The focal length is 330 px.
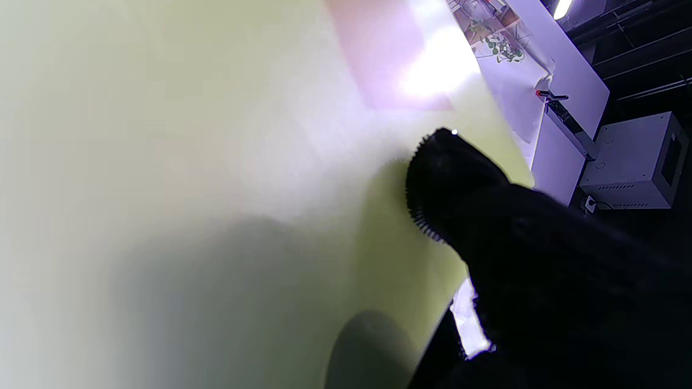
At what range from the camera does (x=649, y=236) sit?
1724mm

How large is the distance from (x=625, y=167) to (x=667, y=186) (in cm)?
21.7

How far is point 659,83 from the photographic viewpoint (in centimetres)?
202.6

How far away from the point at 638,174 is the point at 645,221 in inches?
10.59

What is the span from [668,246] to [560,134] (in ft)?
2.679

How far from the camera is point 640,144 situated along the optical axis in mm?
1872

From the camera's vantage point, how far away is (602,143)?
2099 mm

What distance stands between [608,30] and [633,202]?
1.740 meters

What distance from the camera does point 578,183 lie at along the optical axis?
6.723 ft

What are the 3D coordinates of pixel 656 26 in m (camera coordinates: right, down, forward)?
(2.079, -1.126, 2.173)

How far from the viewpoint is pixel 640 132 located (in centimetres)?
191.9

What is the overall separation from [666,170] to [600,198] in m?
0.336

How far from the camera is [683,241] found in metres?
1.594

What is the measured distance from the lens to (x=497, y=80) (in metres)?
1.071

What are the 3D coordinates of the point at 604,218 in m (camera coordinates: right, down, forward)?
(1.582, 0.149, 1.971)

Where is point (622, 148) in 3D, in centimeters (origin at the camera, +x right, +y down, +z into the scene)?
(167.2, -27.8, 195.6)

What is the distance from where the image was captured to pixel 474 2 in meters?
1.047
